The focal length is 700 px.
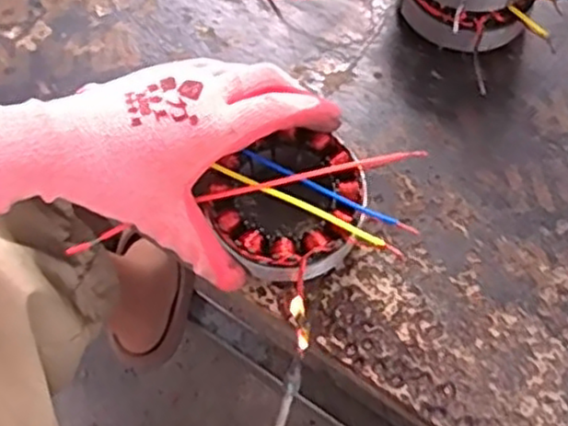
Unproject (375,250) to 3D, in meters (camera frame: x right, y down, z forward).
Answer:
(0.052, 0.022, 0.398)

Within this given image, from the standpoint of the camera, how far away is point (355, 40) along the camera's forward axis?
17.77 inches

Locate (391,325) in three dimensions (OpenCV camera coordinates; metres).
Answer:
(0.060, 0.062, 0.382)

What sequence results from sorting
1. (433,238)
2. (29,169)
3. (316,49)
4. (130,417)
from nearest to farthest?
(29,169) < (433,238) < (316,49) < (130,417)

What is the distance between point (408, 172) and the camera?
1.366 feet

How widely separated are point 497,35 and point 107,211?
0.854ft

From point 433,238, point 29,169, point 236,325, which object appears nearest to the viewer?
point 29,169

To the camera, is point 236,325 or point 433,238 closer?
point 433,238

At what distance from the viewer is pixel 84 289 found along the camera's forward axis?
0.56 meters

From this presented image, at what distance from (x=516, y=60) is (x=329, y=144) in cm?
15.2

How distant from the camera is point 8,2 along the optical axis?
0.46 meters

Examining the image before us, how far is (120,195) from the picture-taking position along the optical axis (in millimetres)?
342

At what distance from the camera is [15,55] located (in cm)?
44.8

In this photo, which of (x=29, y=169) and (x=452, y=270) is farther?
(x=452, y=270)

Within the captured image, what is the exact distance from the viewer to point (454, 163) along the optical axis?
16.50 inches

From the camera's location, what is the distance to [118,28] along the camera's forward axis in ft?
1.50

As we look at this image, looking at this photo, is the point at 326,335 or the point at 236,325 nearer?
the point at 326,335

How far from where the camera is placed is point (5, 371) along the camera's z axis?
0.44 m

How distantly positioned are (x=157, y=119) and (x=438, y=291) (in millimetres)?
180

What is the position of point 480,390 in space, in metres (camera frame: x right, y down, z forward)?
(0.105, 0.094, 0.368)

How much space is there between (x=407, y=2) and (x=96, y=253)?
1.062 ft

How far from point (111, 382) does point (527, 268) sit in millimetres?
667

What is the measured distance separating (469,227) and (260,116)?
144mm
